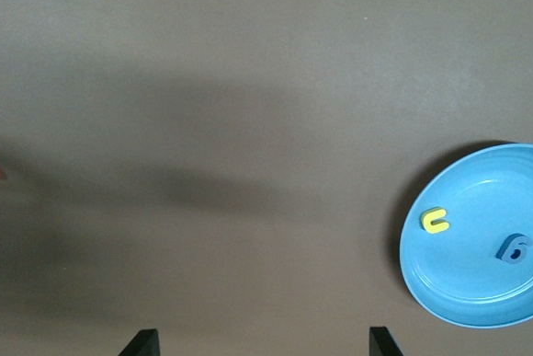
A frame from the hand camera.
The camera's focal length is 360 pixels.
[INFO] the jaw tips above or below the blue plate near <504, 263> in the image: below
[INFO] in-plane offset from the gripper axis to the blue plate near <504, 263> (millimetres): right by 241, down by 29
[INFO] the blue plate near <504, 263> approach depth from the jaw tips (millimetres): 206
